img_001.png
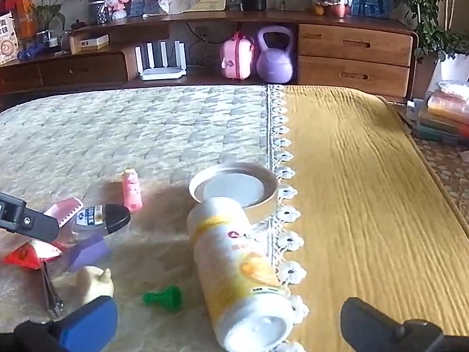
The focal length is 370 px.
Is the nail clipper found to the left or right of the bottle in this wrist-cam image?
left
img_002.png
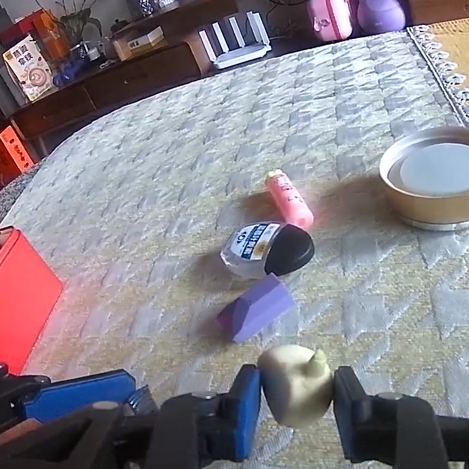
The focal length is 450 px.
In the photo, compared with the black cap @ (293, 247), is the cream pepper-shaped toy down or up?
down
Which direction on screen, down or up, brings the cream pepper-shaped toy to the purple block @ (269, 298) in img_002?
up
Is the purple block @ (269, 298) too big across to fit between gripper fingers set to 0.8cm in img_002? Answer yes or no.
yes
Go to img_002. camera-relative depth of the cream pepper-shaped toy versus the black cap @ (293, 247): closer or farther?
closer
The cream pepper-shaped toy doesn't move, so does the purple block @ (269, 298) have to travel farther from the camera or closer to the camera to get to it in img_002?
closer
